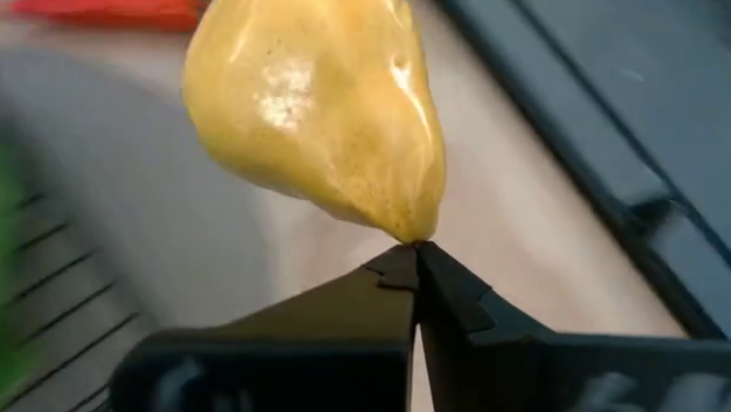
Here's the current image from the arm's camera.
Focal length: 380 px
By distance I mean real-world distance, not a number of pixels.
[INFO] measured distance the point at (543, 21) to the point at (543, 83): 6 inches
[INFO] sensor-to-point at (302, 42) distance: 4 inches
[INFO] the point at (302, 42) → the point at (701, 304) length: 20 inches
[INFO] camera-to-point at (13, 68) distance: 12 inches
[INFO] 3D dist the point at (13, 68) to the point at (550, 261): 20 inches
[INFO] farther from viewpoint the point at (124, 306) vs the point at (701, 304): The point at (701, 304)
[INFO] the point at (550, 261) distance to camera: 15 inches
